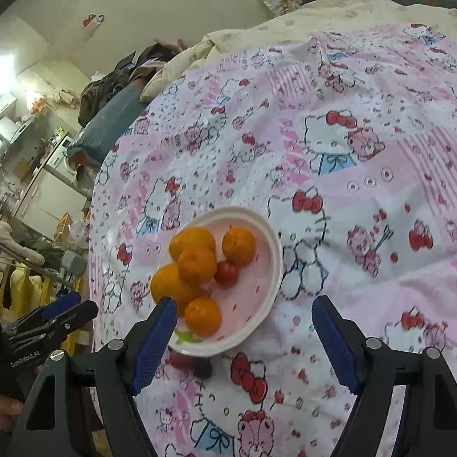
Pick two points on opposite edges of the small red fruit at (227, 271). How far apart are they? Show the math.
Real size ~ 3.4 cm
Opposite edges: (223, 288), (230, 260)
Apparent size = sqrt((230 - 223)**2 + (288 - 260)**2) = 29 px
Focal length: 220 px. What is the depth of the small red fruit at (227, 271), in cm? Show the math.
Depth = focal length * real size / apparent size = 220 * 3.4 / 29 = 25.8 cm
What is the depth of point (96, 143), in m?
0.457
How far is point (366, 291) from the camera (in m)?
0.189
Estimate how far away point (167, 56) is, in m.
0.855
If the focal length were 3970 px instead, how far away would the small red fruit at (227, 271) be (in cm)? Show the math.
Depth = focal length * real size / apparent size = 3970 * 3.4 / 29 = 465.4 cm
